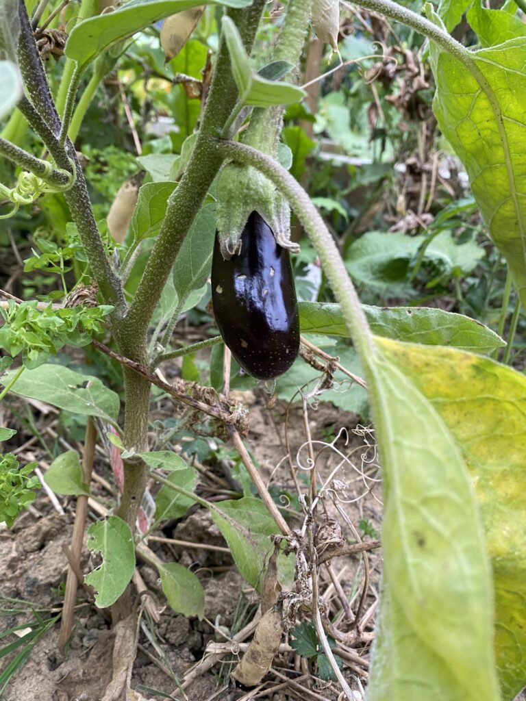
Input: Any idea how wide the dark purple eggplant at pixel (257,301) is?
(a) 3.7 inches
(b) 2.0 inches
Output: b
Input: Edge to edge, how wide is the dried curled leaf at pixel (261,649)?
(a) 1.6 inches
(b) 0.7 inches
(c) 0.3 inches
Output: b
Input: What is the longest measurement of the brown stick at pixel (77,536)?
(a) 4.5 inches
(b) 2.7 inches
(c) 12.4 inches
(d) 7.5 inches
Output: d
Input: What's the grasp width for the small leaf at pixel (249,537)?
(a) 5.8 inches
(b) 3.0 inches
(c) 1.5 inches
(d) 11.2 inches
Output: c
